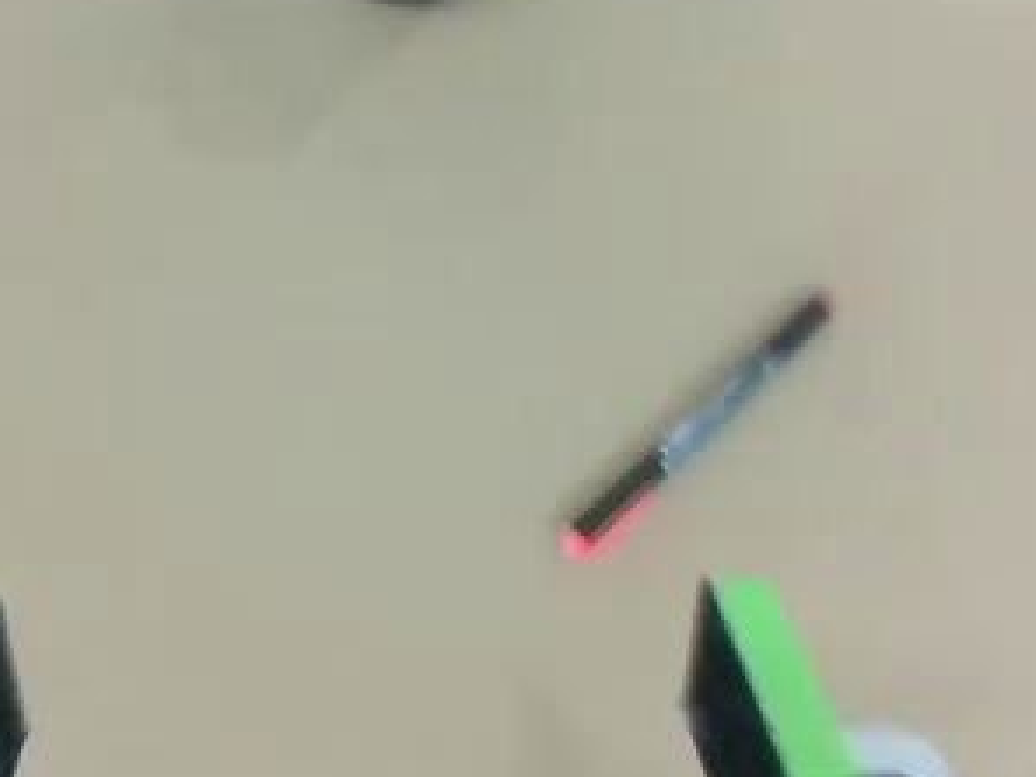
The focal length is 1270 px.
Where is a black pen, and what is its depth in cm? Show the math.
Location: (593, 526)
Edges: (567, 553), (827, 294)
Apparent size = sqrt((827 - 567)^2 + (553 - 294)^2) = 367 px
True size: about 13.6 cm
Depth = focal length * true size / apparent size = 1270 * 13.6 / 367 = 47.1 cm
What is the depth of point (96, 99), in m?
0.525
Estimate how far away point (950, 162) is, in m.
0.455
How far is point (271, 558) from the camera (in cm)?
47.2
